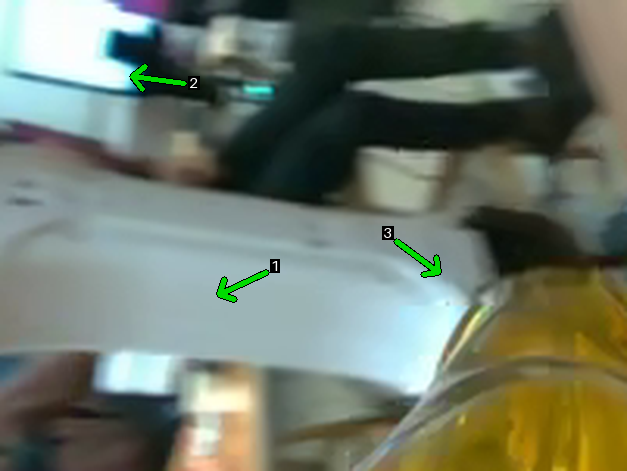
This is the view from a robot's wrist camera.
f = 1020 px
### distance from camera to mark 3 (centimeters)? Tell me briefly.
The camera is 40.5 cm from mark 3.

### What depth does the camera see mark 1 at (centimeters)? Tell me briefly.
Somewhere near 39.8 cm.

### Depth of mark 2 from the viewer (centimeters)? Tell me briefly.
I'd estimate 338.2 cm.

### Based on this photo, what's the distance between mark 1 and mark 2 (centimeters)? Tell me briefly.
Close to 307.1 cm.

